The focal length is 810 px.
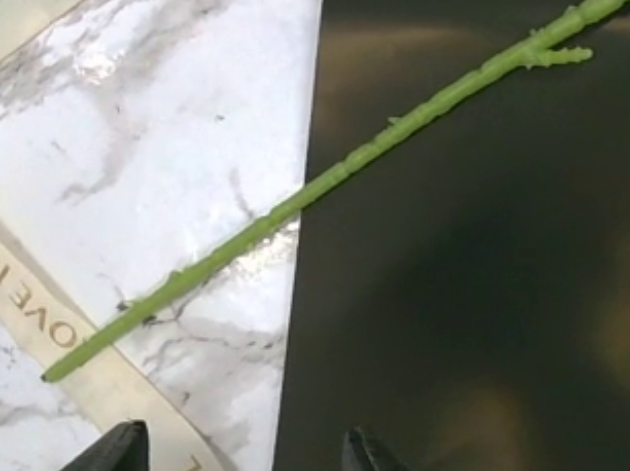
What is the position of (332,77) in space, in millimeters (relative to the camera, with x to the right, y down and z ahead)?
(4, -42, 225)

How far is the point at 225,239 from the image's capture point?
0.241 m

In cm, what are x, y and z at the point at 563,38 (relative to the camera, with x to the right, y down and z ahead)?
(5.9, -4.6, 20.2)

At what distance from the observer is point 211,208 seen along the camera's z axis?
0.240m

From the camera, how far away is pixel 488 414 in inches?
8.92

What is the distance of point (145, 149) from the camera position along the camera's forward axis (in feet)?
0.797

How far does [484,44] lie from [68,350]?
0.156 metres

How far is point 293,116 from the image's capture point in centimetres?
23.1

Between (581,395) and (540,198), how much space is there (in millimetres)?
55

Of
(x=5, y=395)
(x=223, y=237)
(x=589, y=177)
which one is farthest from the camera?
(x=5, y=395)

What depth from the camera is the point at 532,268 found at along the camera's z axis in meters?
0.219

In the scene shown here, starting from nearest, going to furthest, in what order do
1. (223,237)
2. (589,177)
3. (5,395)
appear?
(589,177) < (223,237) < (5,395)

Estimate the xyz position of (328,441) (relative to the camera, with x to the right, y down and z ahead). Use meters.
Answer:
(0.004, 0.063, 0.240)

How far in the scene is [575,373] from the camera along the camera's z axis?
0.720 ft

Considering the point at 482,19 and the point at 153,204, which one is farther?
the point at 153,204

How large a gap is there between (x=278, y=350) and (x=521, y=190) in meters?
0.083

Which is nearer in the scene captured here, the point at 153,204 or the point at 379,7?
the point at 379,7

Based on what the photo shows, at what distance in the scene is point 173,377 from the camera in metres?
0.251

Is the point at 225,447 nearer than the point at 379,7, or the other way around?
the point at 379,7

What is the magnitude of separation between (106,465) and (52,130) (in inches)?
6.21

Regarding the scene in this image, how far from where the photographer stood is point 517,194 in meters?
0.218

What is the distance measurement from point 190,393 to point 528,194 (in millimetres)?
117

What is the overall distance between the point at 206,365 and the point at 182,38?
0.097 meters
